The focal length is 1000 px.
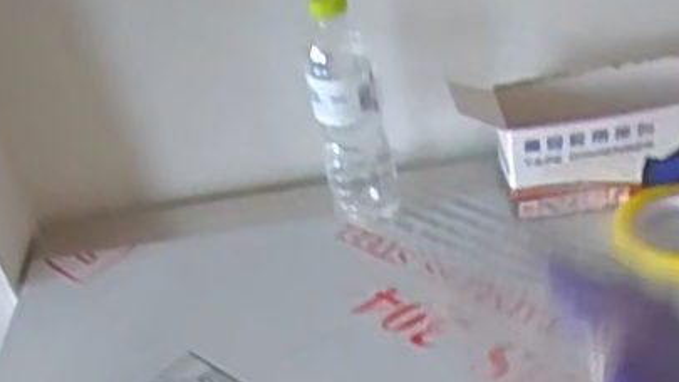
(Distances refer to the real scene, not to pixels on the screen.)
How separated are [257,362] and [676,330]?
0.56 meters

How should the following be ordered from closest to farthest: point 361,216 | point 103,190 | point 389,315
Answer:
point 389,315, point 361,216, point 103,190

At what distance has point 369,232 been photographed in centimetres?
94.1

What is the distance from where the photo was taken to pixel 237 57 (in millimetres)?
1133

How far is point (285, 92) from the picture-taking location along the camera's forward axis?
115.1 centimetres

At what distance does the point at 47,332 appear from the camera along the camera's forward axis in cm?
89.2

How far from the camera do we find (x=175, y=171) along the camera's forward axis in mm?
1115

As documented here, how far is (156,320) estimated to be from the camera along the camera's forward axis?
0.89m

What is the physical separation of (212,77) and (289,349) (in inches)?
15.64

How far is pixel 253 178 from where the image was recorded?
1142 mm

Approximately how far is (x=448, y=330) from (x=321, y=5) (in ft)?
0.96

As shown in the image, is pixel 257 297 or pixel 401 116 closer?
pixel 257 297

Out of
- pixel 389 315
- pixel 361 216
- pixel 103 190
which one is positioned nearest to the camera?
pixel 389 315

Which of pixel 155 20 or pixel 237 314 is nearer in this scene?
pixel 237 314

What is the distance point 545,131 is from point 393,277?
184mm

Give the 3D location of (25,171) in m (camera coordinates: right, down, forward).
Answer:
(-0.321, -0.020, 1.038)

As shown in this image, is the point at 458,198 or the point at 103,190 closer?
the point at 458,198

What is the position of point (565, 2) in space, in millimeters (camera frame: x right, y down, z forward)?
(309, -258, 1371)

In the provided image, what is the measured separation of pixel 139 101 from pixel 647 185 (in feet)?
1.77

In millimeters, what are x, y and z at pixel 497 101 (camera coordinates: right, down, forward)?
(141, -80, 900)

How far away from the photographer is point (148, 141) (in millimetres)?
1106

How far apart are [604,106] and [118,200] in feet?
1.73

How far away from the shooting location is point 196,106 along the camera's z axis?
3.684 ft
